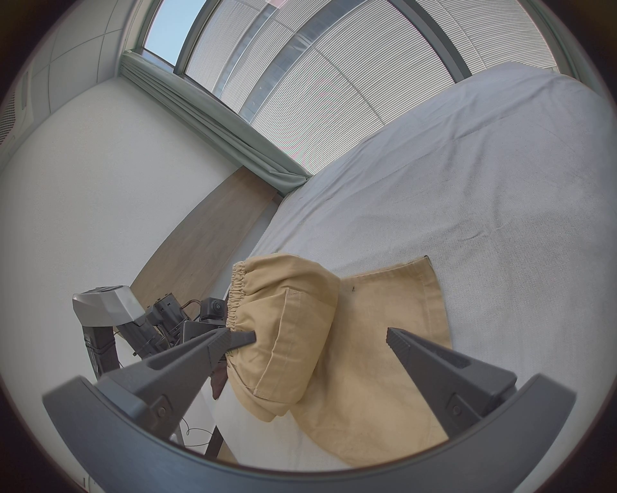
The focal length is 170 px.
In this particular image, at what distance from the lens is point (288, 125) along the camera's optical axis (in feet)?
3.499

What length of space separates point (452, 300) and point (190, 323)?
1.040ft

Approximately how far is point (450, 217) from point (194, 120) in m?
1.702

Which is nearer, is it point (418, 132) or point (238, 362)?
point (238, 362)

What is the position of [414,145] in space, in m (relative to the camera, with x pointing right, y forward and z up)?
(0.334, 0.415, 0.316)

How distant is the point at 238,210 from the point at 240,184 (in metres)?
0.247

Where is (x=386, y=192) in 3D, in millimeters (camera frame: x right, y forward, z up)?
(199, 385, 139)

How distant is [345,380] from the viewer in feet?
0.610

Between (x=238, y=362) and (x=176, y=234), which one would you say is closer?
(x=238, y=362)

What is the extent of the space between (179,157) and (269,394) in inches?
60.47

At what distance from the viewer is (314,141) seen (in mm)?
1120

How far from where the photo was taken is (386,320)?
20.2cm

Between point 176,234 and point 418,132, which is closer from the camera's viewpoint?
point 418,132

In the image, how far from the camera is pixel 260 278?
0.177 meters

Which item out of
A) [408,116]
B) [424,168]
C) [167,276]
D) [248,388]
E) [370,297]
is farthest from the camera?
[167,276]

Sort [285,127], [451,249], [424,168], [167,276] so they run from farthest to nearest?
[285,127] → [167,276] → [424,168] → [451,249]

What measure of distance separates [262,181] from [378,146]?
3.439 ft

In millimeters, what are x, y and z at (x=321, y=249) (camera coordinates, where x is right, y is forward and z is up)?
(37, 452, -8)

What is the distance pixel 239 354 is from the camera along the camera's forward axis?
0.154 metres

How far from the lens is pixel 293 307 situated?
0.165 metres

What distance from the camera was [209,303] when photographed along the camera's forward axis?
21.9 cm

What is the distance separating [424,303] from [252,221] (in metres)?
1.212

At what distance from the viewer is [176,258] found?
2.660 ft
